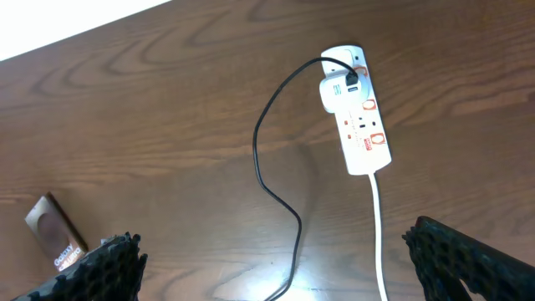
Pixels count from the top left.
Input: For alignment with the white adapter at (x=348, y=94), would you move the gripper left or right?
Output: right
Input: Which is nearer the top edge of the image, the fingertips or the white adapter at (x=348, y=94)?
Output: the white adapter at (x=348, y=94)
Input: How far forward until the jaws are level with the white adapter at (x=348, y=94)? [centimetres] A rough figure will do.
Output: ~32 centimetres
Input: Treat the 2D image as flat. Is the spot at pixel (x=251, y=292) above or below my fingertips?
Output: below
